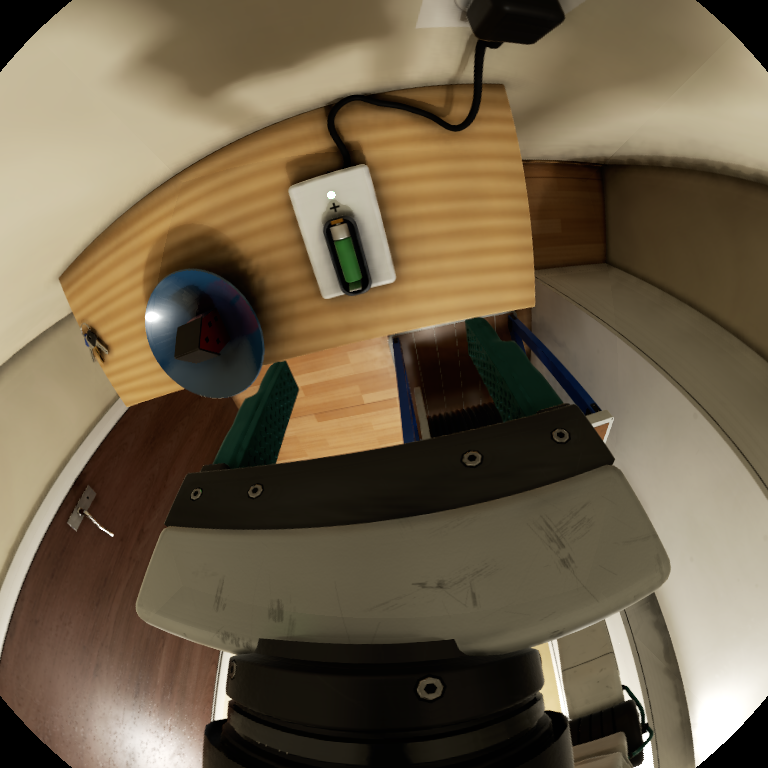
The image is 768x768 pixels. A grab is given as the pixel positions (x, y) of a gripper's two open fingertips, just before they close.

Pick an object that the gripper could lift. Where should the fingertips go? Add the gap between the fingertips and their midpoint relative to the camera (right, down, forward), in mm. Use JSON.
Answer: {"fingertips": [[296, 245], [393, 218]], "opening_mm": 90, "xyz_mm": [-35, -134, 236]}

